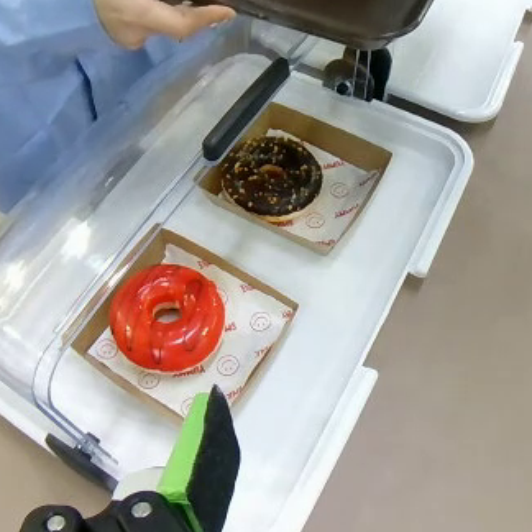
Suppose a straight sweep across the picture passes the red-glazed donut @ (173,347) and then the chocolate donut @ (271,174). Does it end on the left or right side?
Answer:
Right
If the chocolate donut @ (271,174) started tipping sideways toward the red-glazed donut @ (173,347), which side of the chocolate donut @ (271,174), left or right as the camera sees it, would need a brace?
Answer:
Left
